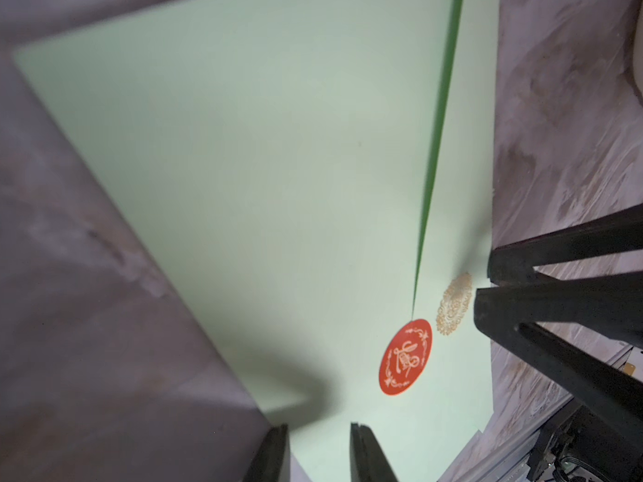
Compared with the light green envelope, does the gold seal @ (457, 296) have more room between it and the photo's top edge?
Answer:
Yes
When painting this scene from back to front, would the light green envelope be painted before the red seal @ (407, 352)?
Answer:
No
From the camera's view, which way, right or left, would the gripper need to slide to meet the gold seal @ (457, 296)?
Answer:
Right
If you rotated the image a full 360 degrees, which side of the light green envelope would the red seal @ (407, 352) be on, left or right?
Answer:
Right
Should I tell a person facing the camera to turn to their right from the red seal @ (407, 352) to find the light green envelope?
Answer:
Yes
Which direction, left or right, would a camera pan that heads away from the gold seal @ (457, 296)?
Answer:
Left
